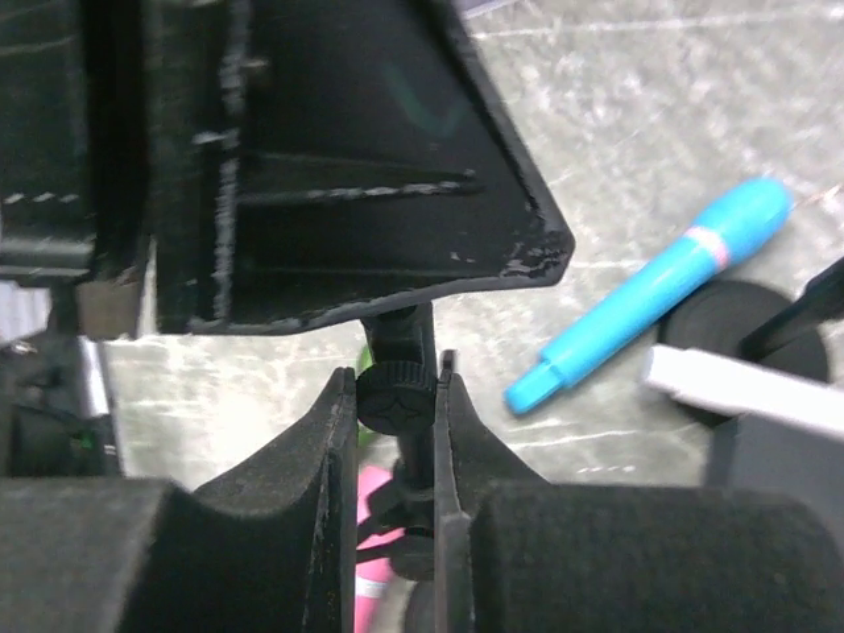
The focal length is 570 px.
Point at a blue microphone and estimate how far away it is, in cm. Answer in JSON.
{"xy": [737, 223], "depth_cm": 38.1}
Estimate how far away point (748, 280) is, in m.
0.40
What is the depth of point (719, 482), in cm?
32.9
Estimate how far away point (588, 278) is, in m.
0.42
